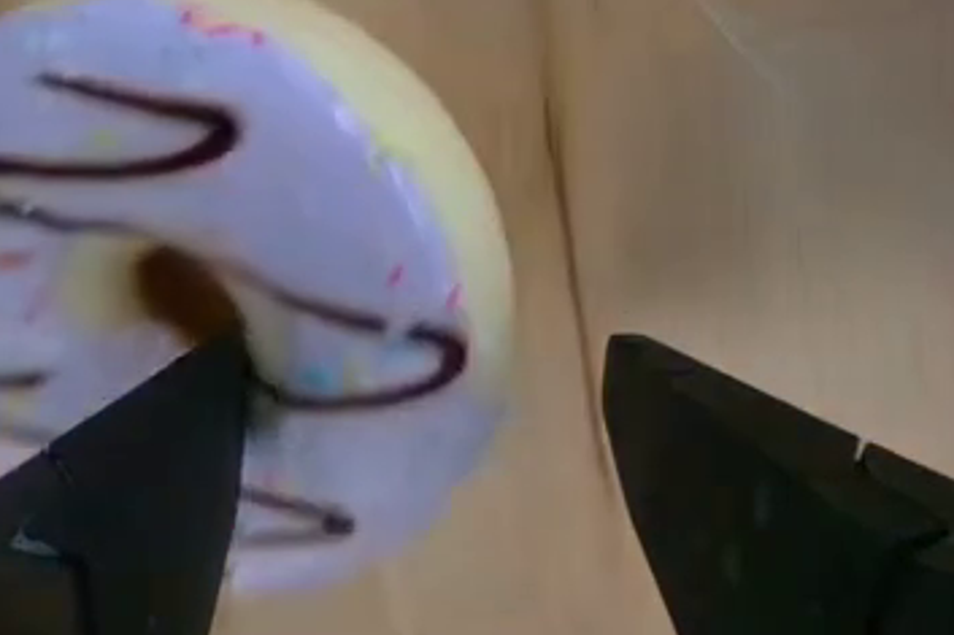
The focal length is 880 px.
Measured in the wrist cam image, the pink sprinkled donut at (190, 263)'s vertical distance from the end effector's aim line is 1.7 cm up.
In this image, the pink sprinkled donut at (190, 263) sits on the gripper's left.
